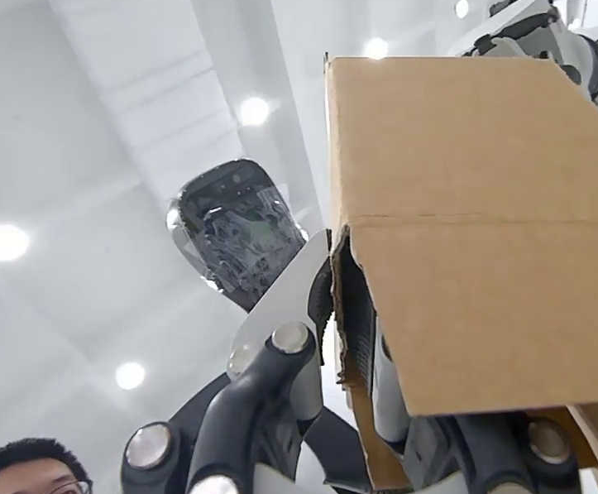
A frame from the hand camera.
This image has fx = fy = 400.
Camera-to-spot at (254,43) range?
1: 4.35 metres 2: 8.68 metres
1
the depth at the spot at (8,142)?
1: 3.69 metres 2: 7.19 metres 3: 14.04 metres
1
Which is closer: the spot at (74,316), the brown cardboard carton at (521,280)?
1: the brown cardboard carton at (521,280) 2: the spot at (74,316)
1
